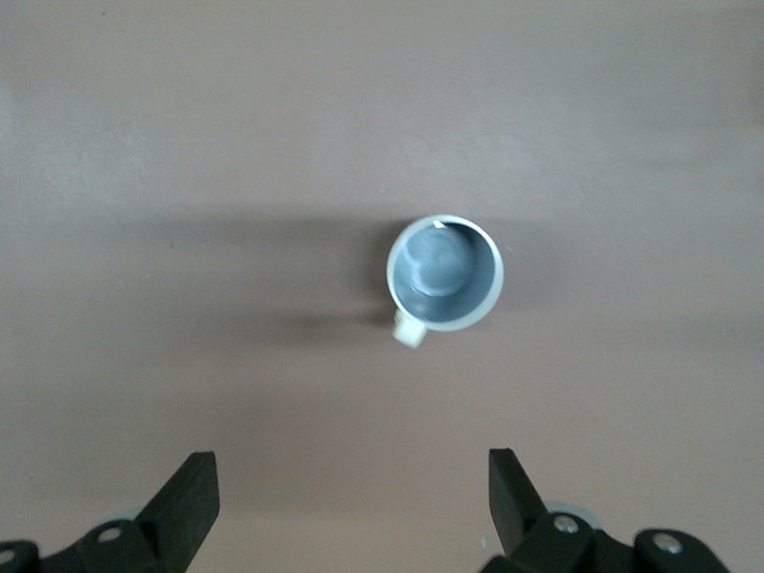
Query: Tell me the along-axis distance from the gripper's tips to the cup. Tell me briefly.
Result: 10.2 in more.
Query: How far left or right should I steer the arm to line up with the cup? Tell me briefly.
Result: Around 2.6 in right.
Query: Identify whether the end effector should move up or down in the wrist image to point at the cup. Tell me briefly.
Result: Direction: up.
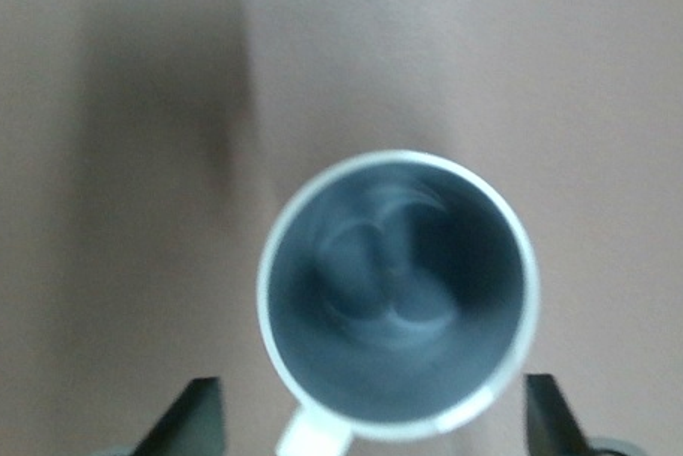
Query: Tell me the along-axis distance from the gripper's tips to the cup. Tell me briefly.
Result: 3.3 in more.
Query: How far left or right should I steer the arm to line up with the cup? Tell me briefly.
Result: Around 0.2 in right.
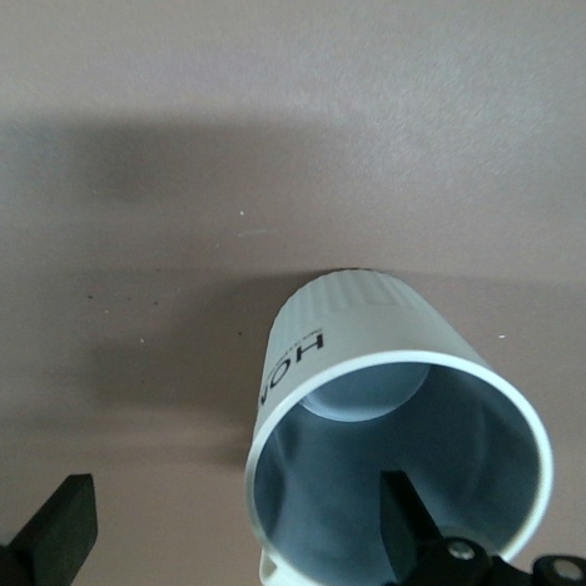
Query: Tell me the along-axis distance from the gripper's tips to the cup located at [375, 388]. Tell me briefly.
Result: 2.1 in more.
Query: How far left or right should I steer the arm to line up with the cup? Tell me briefly.
Result: Around 2.3 in right.
